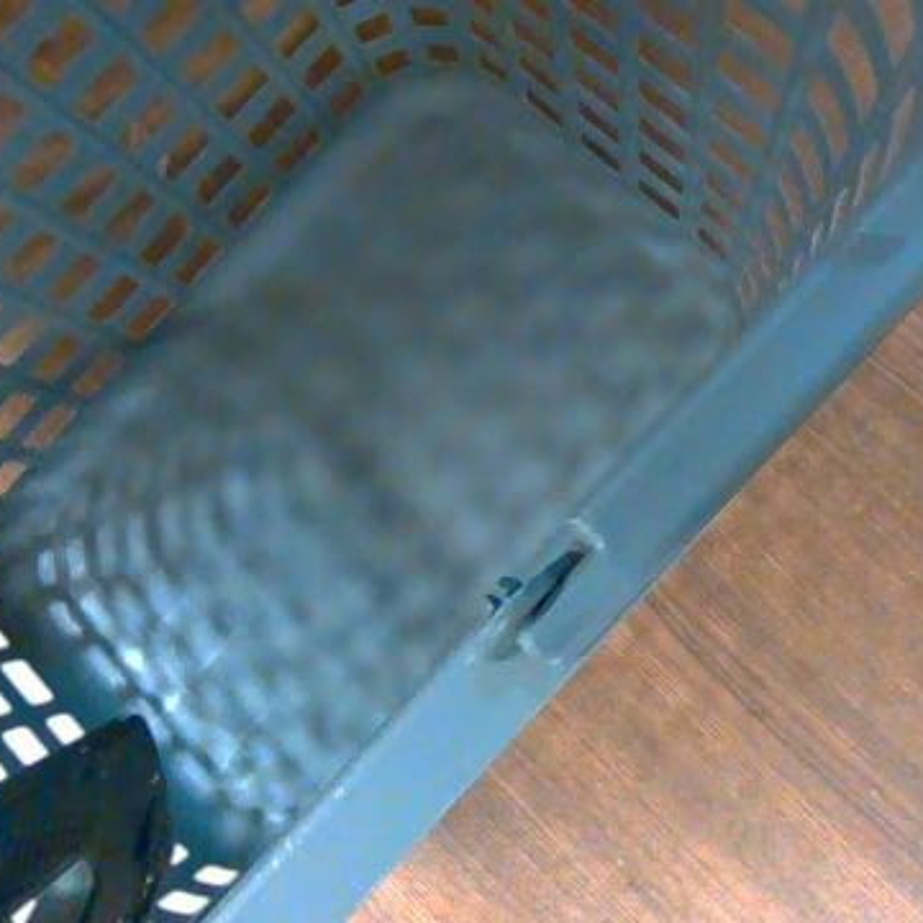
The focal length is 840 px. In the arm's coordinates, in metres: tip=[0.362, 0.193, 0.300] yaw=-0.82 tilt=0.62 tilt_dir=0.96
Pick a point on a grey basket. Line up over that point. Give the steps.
Grey basket: pixel (26, 155)
Going straight down, the gripper lands at: (671, 632)
Gap right in the picture ≈ -0.232 m
Gap up in the picture ≈ 0.176 m
Picture right, in the arm's axes = (cos(yaw), sin(yaw)) = (cos(-0.82), sin(-0.82)) = (0.682, -0.731)
Picture up, in the arm's axes = (-sin(yaw), cos(yaw)) = (0.731, 0.682)
Move = gap right · picture right + gap up · picture up = -0.232 · (0.682, -0.731) + 0.176 · (0.731, 0.682) = (-0.030, 0.290) m
Goal = tip + move = (0.362, 0.193) + (-0.030, 0.290) = (0.332, 0.483) m
Length of the move = √((-0.030)² + 0.290²) = 0.292 m
Lined up already (within 0.02 m)? 0.292 ≥ 0.02, so no
